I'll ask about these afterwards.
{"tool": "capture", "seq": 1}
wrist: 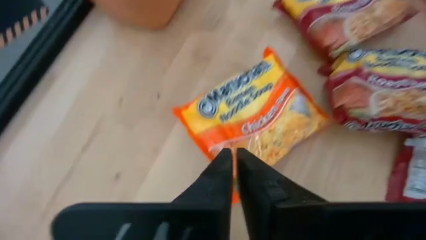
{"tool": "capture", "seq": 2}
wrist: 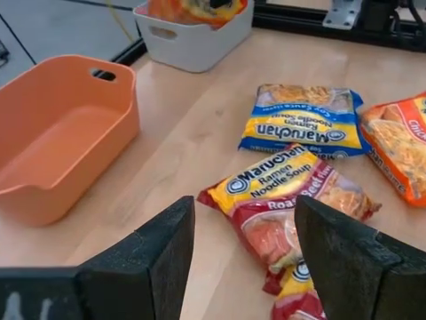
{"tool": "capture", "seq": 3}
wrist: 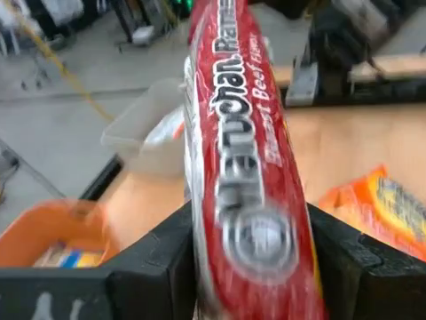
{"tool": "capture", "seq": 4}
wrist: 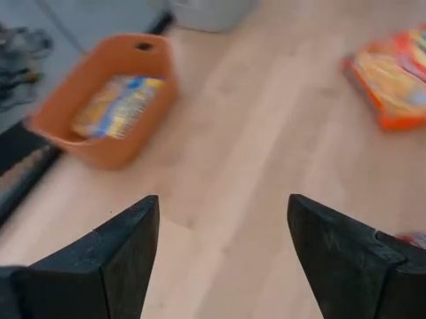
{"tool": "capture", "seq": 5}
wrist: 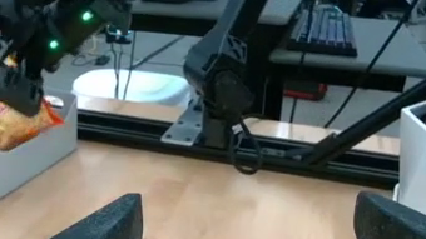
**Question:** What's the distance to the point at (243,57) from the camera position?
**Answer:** That's 55.7 centimetres.

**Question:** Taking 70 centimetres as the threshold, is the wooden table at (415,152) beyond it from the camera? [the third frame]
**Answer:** No.

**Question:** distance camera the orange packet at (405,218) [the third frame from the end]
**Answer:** Roughly 27.9 centimetres.

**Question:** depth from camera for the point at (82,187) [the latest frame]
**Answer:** I'd estimate 52.3 centimetres.

